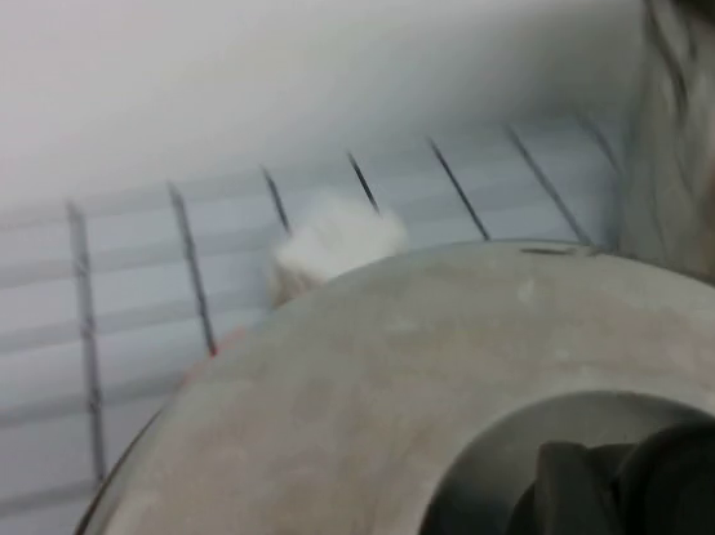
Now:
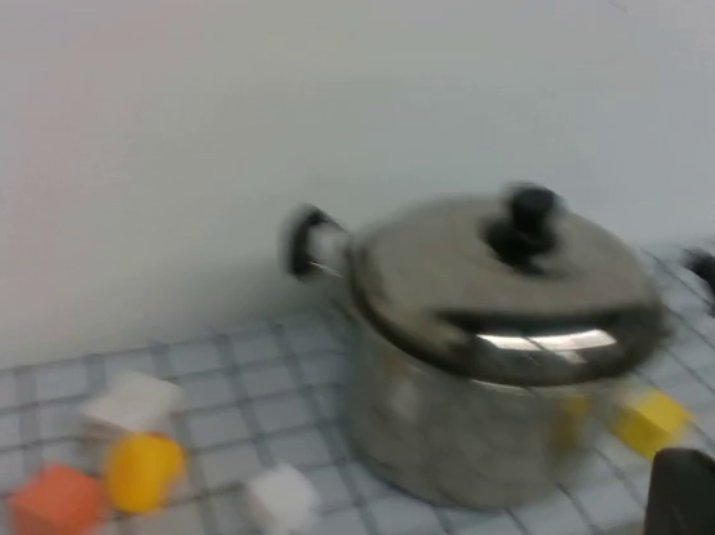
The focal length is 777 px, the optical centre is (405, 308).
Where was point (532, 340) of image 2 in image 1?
out of view
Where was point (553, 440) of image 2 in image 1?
out of view
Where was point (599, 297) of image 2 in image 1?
out of view
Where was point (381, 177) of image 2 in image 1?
out of view
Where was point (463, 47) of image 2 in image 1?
out of view
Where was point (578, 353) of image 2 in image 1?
out of view
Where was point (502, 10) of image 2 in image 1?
out of view
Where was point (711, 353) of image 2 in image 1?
out of view
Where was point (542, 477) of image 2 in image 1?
out of view
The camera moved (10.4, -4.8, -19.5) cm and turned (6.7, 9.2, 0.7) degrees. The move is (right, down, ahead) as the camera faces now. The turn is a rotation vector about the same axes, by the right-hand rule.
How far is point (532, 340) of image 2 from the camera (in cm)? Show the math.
Match in image 1: out of view, so can't triangulate
Depth by eye ≈ 44.7 cm
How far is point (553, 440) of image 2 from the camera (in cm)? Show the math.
Match in image 1: out of view, so can't triangulate
Depth by eye ≈ 50.2 cm
